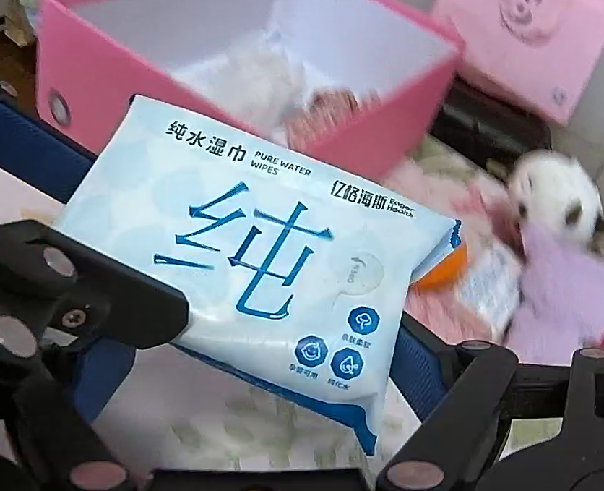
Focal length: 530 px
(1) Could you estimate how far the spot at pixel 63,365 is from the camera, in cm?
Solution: 10.4 cm
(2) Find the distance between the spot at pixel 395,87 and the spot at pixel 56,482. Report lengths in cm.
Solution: 47.8 cm
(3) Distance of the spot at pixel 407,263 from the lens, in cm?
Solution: 14.0 cm
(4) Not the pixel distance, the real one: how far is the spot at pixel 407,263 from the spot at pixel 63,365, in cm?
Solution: 8.8 cm
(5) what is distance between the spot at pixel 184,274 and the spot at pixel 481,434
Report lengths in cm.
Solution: 8.4 cm
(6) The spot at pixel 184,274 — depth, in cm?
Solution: 13.1 cm
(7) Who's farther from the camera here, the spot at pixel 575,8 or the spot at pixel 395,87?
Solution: the spot at pixel 575,8
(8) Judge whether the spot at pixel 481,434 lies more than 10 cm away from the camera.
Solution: no
